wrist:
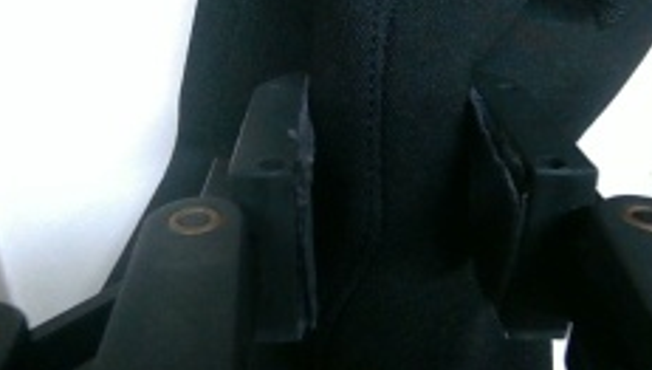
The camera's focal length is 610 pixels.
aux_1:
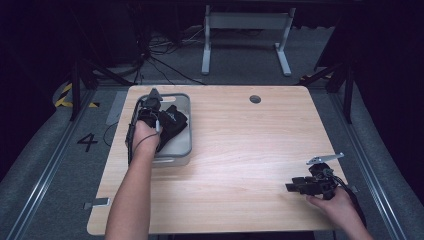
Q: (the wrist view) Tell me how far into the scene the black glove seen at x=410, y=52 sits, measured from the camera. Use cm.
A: 9.0 cm
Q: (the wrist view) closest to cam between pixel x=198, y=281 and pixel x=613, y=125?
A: pixel x=198, y=281
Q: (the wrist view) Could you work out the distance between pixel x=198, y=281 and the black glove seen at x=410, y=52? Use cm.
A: 4.6 cm
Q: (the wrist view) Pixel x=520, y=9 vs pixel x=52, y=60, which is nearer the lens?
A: pixel x=520, y=9
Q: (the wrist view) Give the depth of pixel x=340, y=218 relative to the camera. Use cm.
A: 9.8 cm
